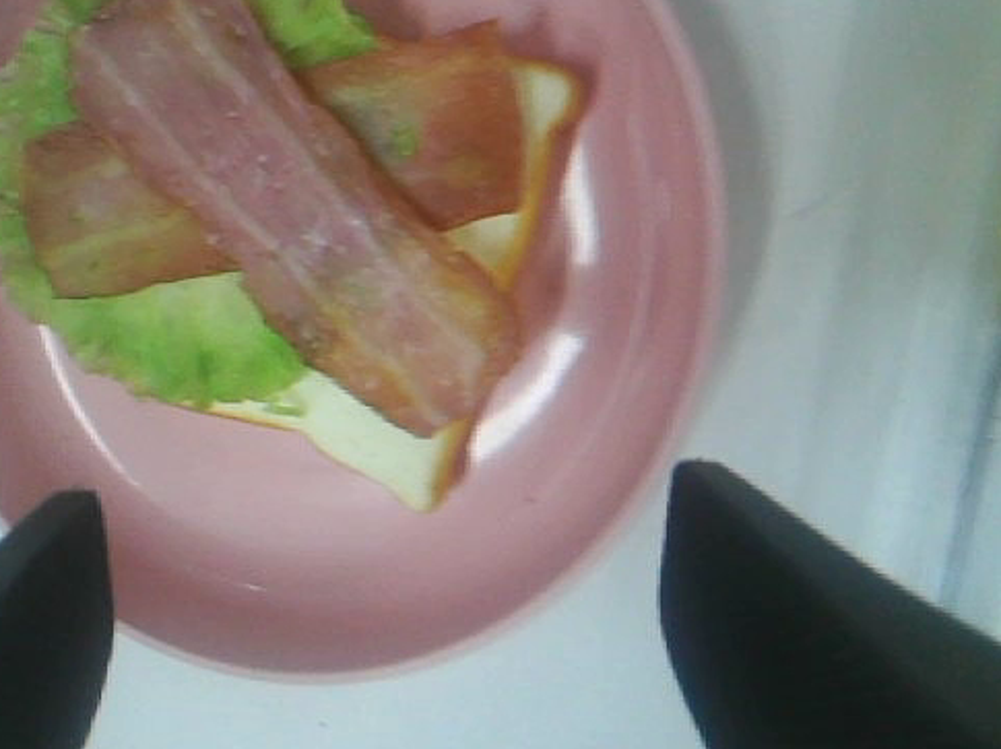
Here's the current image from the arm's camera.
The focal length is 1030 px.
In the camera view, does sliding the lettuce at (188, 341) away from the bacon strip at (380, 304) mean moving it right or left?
left
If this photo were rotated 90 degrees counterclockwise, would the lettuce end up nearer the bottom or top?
bottom
